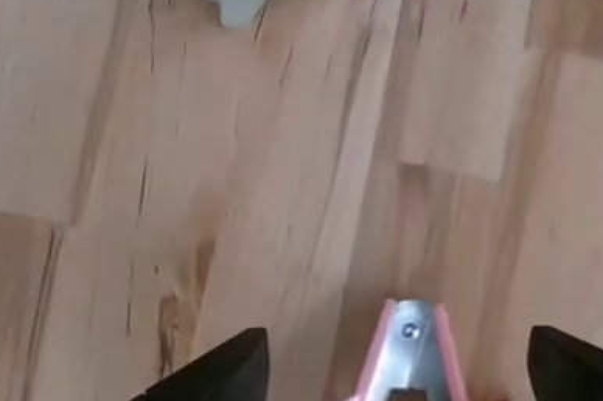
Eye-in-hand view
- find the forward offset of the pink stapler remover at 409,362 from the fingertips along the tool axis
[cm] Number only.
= 3
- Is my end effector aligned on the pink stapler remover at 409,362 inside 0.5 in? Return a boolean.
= False
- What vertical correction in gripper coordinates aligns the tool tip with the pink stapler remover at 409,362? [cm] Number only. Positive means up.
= -2
